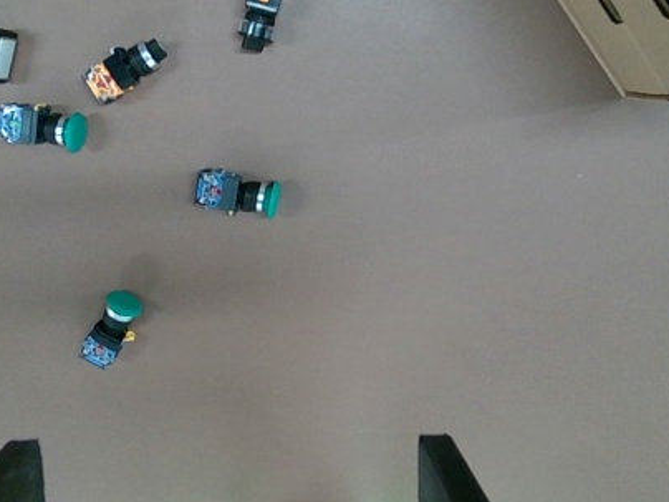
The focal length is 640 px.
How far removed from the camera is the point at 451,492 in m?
0.13

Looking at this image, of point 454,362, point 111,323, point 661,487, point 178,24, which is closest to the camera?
point 178,24

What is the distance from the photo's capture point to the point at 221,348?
67.6cm

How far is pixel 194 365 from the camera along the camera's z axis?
0.68 m

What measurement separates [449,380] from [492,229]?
16.7 centimetres

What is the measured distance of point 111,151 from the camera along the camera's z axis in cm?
61.2

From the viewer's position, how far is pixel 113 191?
2.045 feet

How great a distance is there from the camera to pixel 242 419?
27.58 inches

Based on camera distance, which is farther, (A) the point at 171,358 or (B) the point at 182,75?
(A) the point at 171,358

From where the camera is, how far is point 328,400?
697 mm

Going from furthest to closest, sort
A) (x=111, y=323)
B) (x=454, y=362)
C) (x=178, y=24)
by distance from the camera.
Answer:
(x=454, y=362) > (x=111, y=323) > (x=178, y=24)

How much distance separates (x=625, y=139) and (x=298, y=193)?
1.031 ft

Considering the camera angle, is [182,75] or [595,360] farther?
[595,360]

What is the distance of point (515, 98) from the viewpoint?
0.61 metres

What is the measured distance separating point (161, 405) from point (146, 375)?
0.04m

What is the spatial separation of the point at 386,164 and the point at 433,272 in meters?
0.12

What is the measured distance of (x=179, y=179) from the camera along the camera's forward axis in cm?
62.3

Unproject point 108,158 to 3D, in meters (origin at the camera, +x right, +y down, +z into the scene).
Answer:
(-0.224, -0.092, 0.614)

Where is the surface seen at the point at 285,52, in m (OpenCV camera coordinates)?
(-0.046, -0.187, 0.592)

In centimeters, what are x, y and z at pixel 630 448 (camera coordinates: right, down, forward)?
(31.2, 20.9, 72.3)

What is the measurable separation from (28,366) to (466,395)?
18.53 inches

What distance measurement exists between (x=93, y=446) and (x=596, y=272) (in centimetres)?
56.6

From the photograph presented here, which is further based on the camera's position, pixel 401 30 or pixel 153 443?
pixel 153 443
